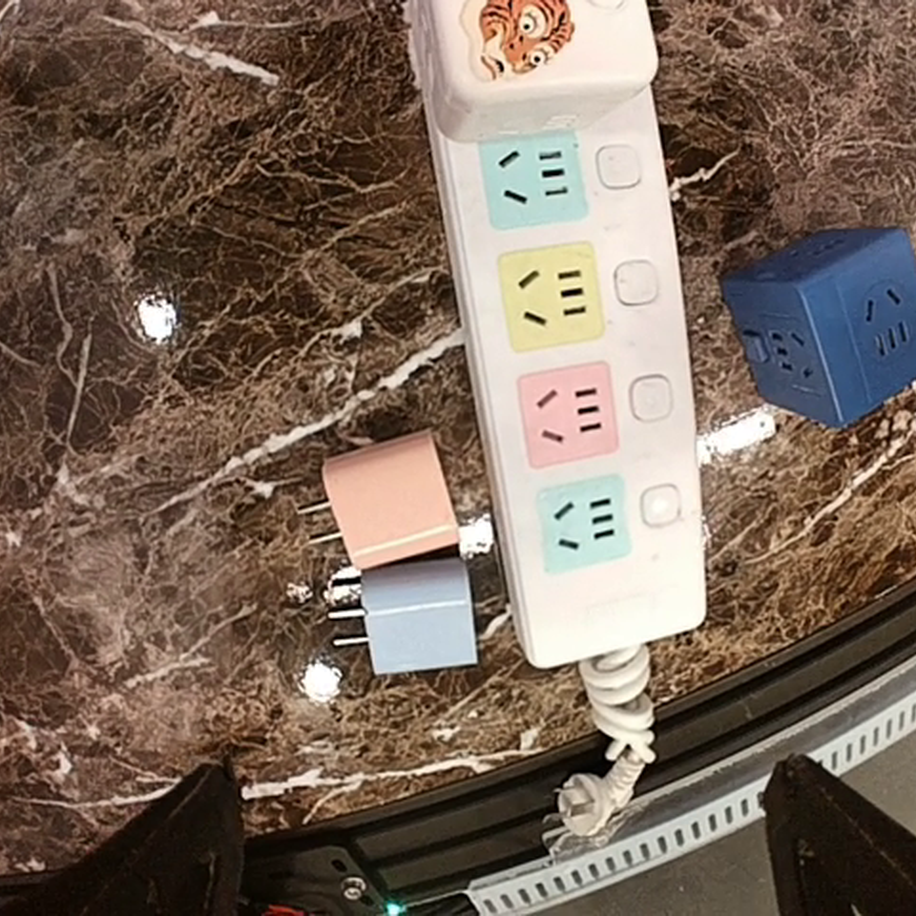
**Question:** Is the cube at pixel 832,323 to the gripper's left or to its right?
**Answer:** right

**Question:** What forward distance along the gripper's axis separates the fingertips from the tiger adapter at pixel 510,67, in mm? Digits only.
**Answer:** 106

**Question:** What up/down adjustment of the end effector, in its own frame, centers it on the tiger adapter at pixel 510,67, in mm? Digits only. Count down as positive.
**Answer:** -118

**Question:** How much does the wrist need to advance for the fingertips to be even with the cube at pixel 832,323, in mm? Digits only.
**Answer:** 145

